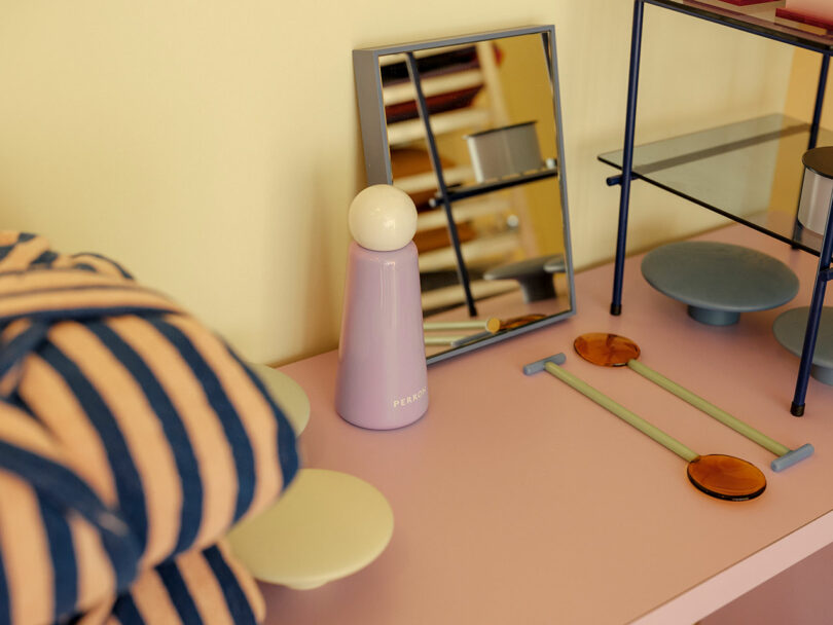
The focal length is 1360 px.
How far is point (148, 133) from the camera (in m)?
1.083
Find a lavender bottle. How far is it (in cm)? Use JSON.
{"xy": [383, 315], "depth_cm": 106.7}
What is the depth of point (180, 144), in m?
1.099
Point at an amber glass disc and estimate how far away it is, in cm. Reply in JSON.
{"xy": [726, 477], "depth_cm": 106.7}
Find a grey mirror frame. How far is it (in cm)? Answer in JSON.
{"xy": [384, 160], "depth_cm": 115.2}
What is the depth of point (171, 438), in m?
0.770
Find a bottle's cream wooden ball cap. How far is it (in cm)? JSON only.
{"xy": [383, 218], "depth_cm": 104.0}
